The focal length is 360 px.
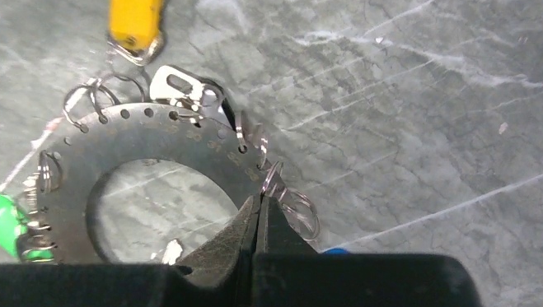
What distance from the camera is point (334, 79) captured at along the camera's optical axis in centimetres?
17.4

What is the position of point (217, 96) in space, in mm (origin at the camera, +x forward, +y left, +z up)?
(173, 26, 27)

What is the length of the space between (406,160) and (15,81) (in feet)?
0.66

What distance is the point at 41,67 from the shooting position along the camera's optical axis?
0.17 metres

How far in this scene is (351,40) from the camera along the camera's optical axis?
169 millimetres

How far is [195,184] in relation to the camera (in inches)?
7.48

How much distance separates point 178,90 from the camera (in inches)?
6.85

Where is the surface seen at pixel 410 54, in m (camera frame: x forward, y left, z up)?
(0.170, -0.067, 0.047)

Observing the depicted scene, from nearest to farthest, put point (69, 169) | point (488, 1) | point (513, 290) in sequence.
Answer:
point (488, 1) < point (69, 169) < point (513, 290)

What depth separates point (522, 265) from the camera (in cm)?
20.2

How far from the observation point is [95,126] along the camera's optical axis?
17.7 centimetres

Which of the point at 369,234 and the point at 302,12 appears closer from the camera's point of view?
the point at 302,12

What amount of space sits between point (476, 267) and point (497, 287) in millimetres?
21

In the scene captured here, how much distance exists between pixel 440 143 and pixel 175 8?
0.479 feet

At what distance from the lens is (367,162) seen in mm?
185

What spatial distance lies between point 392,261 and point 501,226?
20.2 cm

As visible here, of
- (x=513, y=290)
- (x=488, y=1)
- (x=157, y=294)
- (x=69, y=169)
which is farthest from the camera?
(x=513, y=290)

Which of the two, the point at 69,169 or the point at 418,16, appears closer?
the point at 418,16

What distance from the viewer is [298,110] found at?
17.8 cm

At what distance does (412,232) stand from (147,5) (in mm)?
177

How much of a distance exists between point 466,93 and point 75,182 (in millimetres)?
204

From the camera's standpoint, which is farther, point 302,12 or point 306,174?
point 306,174

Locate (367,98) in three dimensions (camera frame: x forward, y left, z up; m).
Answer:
(0.176, -0.048, 0.027)
